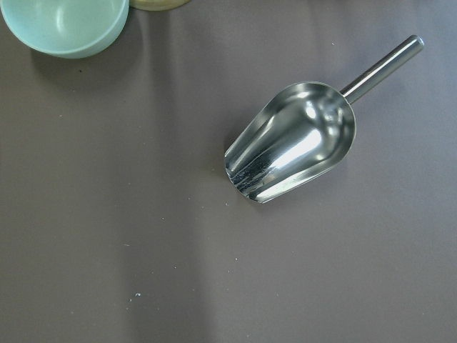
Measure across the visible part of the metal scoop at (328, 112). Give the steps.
True span ≈ 8.2 cm
Edges: (298, 82), (354, 138)
Span in the image = √((354 − 298)² + (138 − 82)²) = 79 px
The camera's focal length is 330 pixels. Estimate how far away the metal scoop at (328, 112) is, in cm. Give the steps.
Distance from the camera = focal length × true span / span in the image = 330 × 8.2 / 79 = 34.3 cm
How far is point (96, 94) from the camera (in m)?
0.392
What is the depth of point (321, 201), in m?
0.379
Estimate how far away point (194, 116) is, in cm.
38.8
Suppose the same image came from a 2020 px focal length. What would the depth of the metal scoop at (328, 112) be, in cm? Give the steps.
Distance from the camera = focal length × true span / span in the image = 2020 × 8.2 / 79 = 209.7 cm
